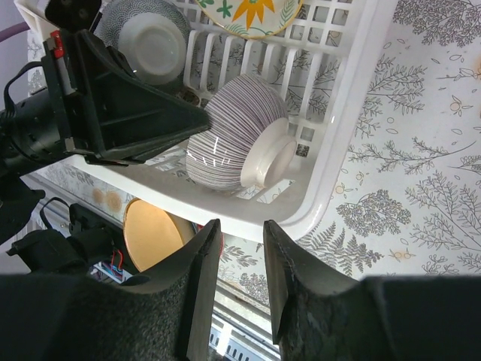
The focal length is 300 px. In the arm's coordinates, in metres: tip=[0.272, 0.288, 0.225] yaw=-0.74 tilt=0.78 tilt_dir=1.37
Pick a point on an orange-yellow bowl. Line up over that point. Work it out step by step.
Orange-yellow bowl: at (154, 233)
Going straight down, the gripper lands at: (329, 161)
Error right in the picture ≈ -0.173 m
Error up in the picture ≈ -0.079 m
Picture right, in the arm's axes = (cos(yaw), sin(yaw)) = (cos(-0.74), sin(-0.74)) = (0.738, -0.674)
Picture up, in the arm's axes = (-sin(yaw), cos(yaw)) = (0.674, 0.738)
Move = error right × picture right + error up × picture up = -0.173 × (0.738, -0.674) + (-0.079) × (0.674, 0.738) = (-0.181, 0.058) m
New position = tip + move = (0.272, 0.288) + (-0.181, 0.058) = (0.091, 0.346) m
Distance to move = √((-0.181)² + 0.058²) = 0.190 m
Lined up before the move (within 0.02 m)? 0.190 ≥ 0.02, so no
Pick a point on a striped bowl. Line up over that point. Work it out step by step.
Striped bowl: at (236, 143)
Going straight down, the gripper lands at: (329, 161)
Error right in the picture ≈ -0.045 m
Error up in the picture ≈ 0.031 m
Picture right, in the arm's axes = (cos(yaw), sin(yaw)) = (cos(-0.74), sin(-0.74)) = (0.738, -0.674)
Picture up, in the arm's axes = (-sin(yaw), cos(yaw)) = (0.674, 0.738)
Move = error right × picture right + error up × picture up = -0.045 × (0.738, -0.674) + 0.031 × (0.674, 0.738) = (-0.012, 0.053) m
New position = tip + move = (0.272, 0.288) + (-0.012, 0.053) = (0.260, 0.341) m
Distance to move = √((-0.012)² + 0.053²) = 0.054 m
Lined up before the move (within 0.02 m)? 0.054 ≥ 0.02, so no
